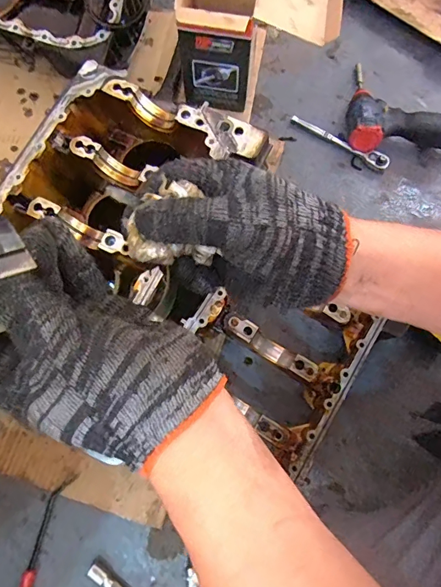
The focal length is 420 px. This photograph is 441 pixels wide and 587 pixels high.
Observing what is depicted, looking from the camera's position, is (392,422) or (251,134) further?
(392,422)

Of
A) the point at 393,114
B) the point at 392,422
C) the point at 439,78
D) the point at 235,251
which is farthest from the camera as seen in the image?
the point at 439,78

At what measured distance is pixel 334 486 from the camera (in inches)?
24.62

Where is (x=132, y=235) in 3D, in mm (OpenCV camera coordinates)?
(-51, -34, 243)

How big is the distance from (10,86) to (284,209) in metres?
0.750

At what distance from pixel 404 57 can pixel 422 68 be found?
0.136 ft

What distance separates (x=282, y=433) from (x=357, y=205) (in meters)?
0.433

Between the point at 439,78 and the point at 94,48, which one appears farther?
the point at 439,78

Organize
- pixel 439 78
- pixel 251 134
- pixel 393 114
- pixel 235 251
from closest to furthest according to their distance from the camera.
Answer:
pixel 235 251, pixel 251 134, pixel 393 114, pixel 439 78

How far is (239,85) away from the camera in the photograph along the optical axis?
72.3 cm

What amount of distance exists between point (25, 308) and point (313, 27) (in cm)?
63.1

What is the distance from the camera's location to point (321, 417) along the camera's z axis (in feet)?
1.836

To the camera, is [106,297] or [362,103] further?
[362,103]

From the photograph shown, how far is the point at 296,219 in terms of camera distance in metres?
0.235

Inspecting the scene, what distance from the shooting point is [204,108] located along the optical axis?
0.520 meters

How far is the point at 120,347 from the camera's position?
18.8 cm

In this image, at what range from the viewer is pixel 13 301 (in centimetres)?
19.1

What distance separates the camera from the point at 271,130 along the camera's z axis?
773 mm

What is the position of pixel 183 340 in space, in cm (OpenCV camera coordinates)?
(-1.9, 2.4, 21.9)

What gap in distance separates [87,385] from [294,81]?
2.664 ft

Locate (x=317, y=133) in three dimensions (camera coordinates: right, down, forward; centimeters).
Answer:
(18.2, -30.0, 77.7)

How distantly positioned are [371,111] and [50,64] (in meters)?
0.578

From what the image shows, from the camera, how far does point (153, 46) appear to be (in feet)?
2.777
